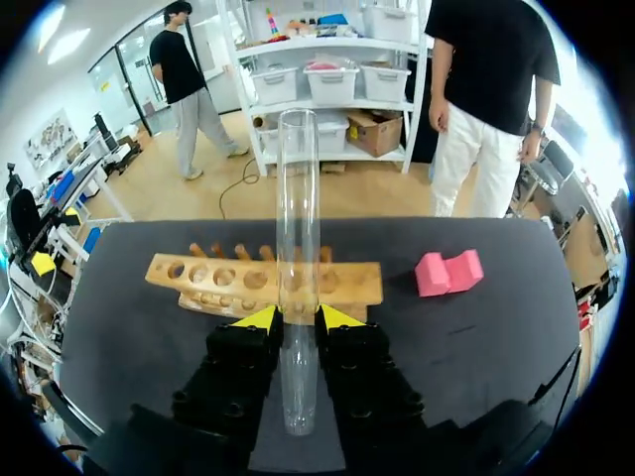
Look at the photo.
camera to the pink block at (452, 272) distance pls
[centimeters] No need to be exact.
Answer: 22 cm.
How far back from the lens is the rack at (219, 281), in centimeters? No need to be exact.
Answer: 18 cm.
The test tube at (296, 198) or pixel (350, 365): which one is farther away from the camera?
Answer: The test tube at (296, 198).
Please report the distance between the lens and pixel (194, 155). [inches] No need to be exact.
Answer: 84 in.
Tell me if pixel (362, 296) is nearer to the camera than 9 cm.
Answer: No.
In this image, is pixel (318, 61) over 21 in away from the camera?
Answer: Yes.
